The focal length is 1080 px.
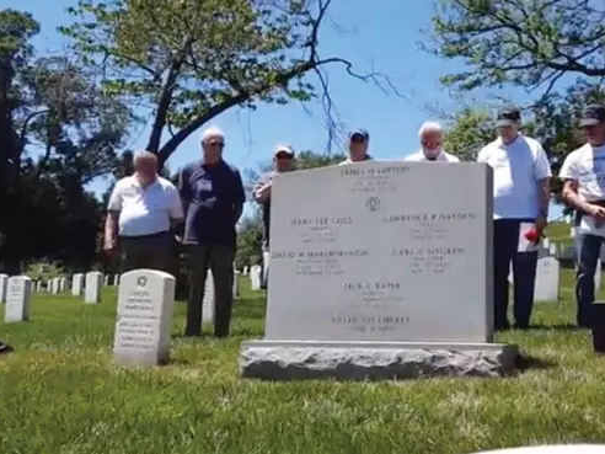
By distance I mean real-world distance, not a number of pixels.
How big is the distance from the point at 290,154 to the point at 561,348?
135 inches

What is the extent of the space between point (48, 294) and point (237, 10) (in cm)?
1290

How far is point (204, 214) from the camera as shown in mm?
9767

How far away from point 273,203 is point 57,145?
50.1 metres

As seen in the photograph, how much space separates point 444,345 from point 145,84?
1768cm

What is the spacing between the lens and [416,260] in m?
6.86

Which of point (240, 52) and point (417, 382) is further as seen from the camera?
point (240, 52)

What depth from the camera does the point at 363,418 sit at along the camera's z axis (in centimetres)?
510

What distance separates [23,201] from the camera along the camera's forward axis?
177 feet

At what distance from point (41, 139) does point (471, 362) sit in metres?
51.0

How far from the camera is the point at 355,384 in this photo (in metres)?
6.20

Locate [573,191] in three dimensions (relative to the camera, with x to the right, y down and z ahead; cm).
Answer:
(219, -29, 867)

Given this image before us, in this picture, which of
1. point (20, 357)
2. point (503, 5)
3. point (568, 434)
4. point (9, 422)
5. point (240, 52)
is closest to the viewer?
point (568, 434)

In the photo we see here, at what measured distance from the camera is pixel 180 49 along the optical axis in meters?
22.6

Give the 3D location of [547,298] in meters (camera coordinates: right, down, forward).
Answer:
(4.02, 1.17, 17.62)

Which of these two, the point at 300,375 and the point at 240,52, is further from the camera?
the point at 240,52

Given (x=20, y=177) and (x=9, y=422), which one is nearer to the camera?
(x=9, y=422)

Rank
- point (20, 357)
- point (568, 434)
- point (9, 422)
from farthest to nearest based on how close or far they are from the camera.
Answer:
point (20, 357), point (9, 422), point (568, 434)

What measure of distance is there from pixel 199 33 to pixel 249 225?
48979mm

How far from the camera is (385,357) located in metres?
6.63

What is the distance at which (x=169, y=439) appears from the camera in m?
4.82

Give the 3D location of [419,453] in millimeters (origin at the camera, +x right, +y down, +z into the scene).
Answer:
(479, 922, 4397)

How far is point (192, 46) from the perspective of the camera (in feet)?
74.0
